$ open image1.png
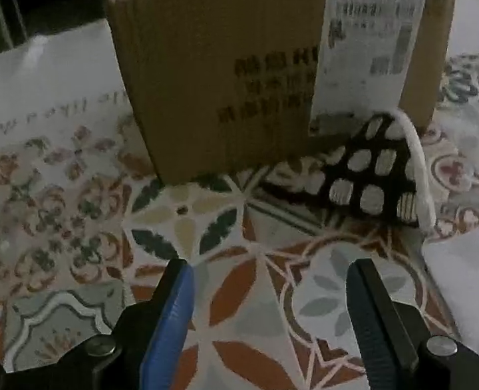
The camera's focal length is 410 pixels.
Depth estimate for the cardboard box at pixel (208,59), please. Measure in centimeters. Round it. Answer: 24
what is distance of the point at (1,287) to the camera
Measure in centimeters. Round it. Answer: 26
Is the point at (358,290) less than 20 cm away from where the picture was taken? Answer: yes
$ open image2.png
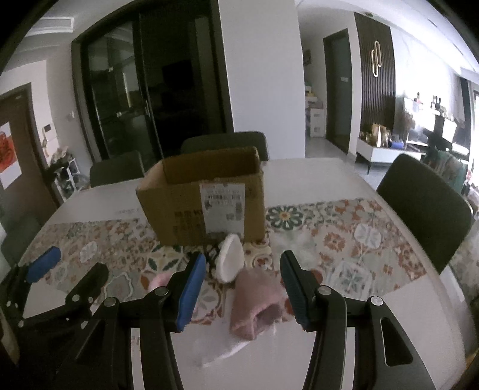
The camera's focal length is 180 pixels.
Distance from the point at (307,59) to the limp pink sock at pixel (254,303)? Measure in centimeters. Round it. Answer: 436
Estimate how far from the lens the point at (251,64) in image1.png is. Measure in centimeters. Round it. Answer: 25
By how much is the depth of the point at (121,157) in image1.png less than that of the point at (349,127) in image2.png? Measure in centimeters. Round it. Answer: 204
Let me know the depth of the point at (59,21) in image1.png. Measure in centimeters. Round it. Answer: 145
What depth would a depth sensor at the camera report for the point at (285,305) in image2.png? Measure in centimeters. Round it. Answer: 26
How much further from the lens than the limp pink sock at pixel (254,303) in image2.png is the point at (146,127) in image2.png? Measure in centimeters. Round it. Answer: 124
